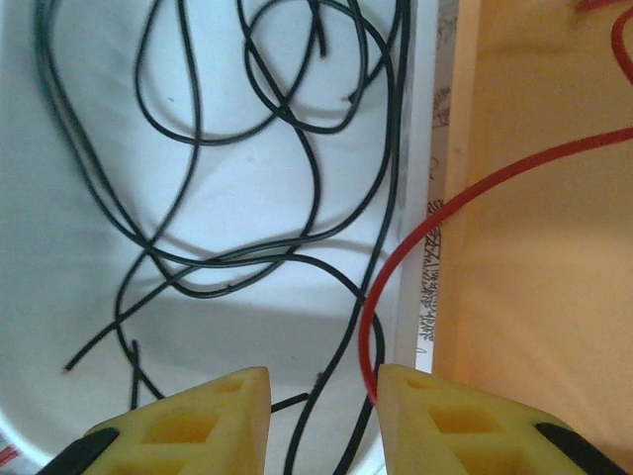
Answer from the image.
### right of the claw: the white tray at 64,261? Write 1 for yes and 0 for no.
0

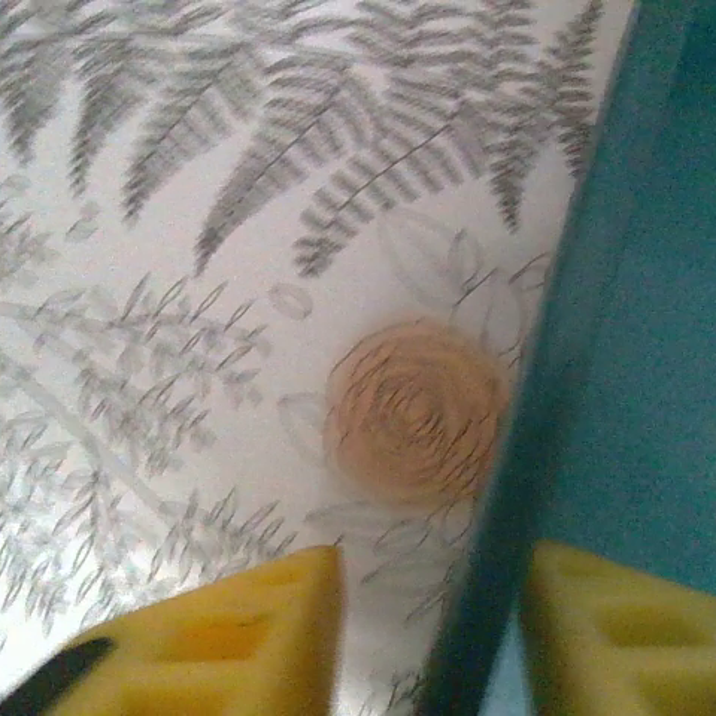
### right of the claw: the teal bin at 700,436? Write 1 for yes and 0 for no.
1

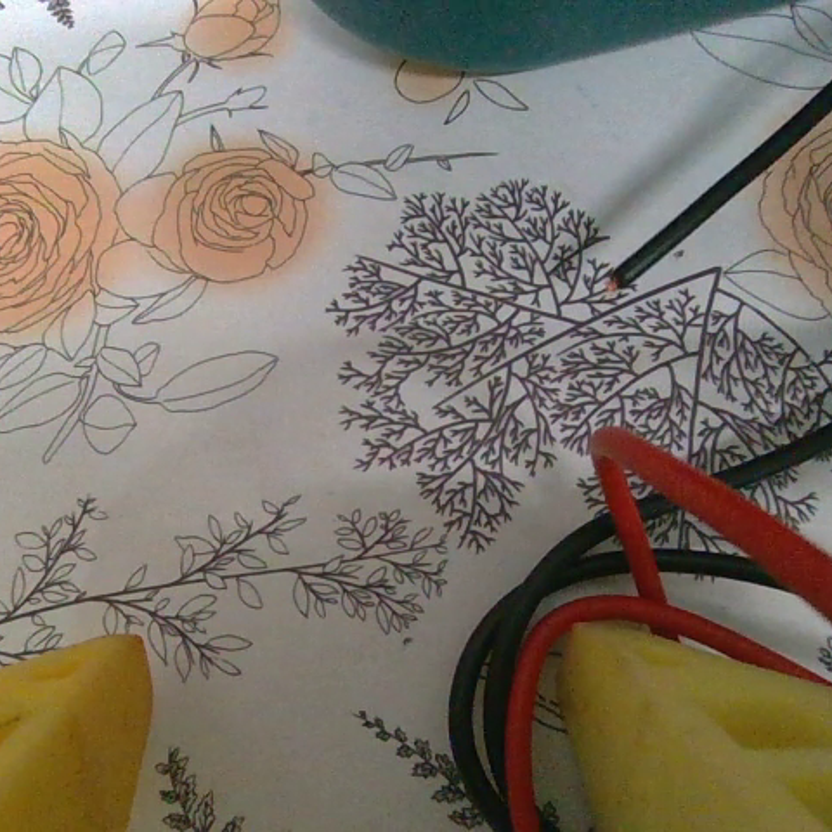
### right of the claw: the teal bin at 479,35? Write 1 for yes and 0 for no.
1

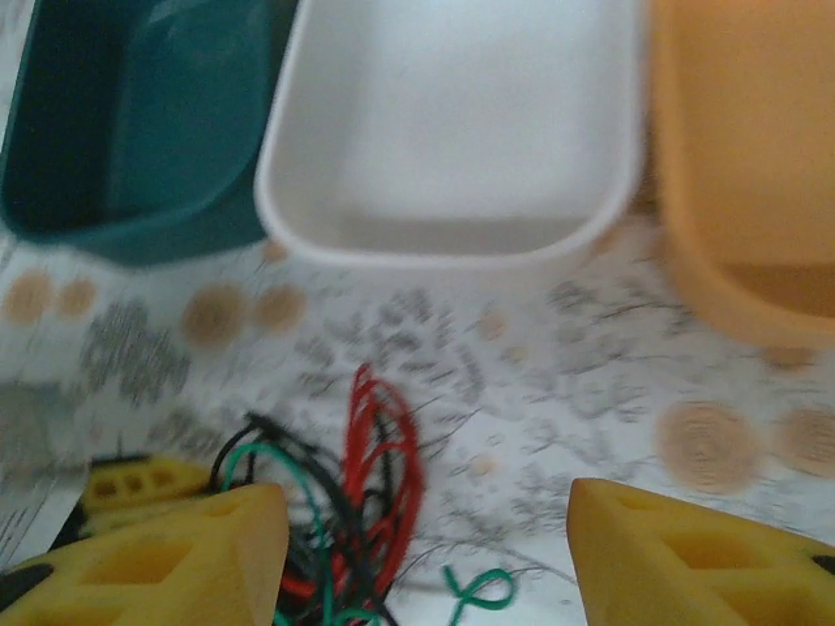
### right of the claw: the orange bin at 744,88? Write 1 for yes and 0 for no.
1

